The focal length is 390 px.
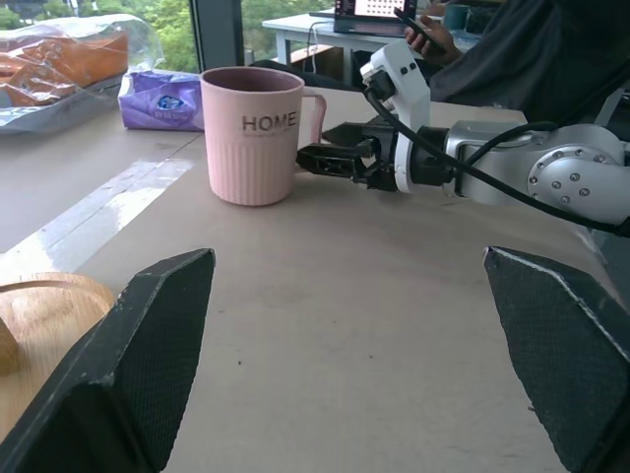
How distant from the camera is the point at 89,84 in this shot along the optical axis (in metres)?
0.505

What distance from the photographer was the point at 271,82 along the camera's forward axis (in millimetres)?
345

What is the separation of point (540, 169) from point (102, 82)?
0.539 meters

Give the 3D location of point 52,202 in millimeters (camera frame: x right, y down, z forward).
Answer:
(-230, -31, 336)

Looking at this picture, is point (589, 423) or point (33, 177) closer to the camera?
point (589, 423)

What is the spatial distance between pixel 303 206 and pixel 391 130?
0.319ft

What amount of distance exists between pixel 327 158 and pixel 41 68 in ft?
1.203

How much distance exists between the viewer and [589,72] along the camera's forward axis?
0.833 meters

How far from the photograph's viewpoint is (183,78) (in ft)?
1.512

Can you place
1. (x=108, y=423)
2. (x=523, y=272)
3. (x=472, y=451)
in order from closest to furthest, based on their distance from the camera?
(x=108, y=423) < (x=523, y=272) < (x=472, y=451)

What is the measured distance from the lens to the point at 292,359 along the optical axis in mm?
218

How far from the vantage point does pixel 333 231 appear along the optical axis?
31.3 cm

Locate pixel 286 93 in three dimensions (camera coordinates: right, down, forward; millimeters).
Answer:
(-22, -111, 298)

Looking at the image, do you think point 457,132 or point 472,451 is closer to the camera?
point 472,451

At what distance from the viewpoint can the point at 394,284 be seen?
0.879 ft

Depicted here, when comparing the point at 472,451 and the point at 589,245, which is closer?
the point at 472,451

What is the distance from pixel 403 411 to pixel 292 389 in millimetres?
57

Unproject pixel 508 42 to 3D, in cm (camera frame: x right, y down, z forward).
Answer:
(41.2, -41.9, 82.3)

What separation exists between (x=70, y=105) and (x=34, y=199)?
0.185 meters

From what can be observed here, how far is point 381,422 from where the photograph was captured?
7.53 inches

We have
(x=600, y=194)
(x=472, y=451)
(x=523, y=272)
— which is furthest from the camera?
(x=600, y=194)

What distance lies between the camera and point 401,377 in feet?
0.694

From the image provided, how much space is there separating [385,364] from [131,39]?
604mm
